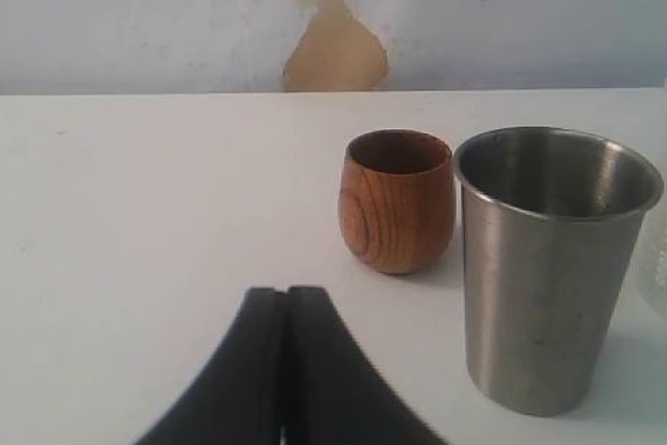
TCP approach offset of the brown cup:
26.7 centimeters
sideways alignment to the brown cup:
Right 7.0 centimeters
